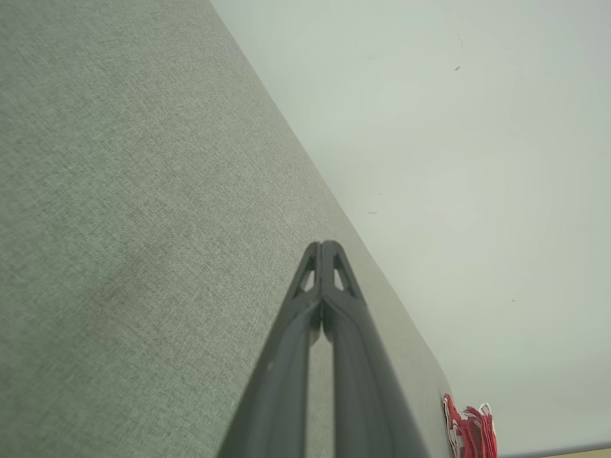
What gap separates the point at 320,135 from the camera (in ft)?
1.92

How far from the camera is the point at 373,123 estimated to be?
56.4cm

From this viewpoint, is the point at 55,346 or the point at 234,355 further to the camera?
the point at 234,355

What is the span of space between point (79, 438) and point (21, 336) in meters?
0.05

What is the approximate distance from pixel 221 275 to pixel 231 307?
0.077 feet

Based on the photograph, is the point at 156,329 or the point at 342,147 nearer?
the point at 156,329

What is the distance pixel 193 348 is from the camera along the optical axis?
0.17 m

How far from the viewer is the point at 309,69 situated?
1.753 ft

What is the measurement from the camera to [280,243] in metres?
0.30

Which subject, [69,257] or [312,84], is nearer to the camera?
[69,257]

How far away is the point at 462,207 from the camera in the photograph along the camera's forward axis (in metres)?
0.62

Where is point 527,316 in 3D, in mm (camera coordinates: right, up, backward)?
(571, -224, -738)

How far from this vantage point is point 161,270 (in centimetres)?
17.8

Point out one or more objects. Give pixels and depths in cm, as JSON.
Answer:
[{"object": "garment", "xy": [471, 432], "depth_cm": 48.4}]

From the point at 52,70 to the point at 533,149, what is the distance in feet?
2.22

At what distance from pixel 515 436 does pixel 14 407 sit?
4.685 feet

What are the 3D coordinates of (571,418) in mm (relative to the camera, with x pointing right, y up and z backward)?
(899, -639, -923)

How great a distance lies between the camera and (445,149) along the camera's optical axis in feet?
1.87
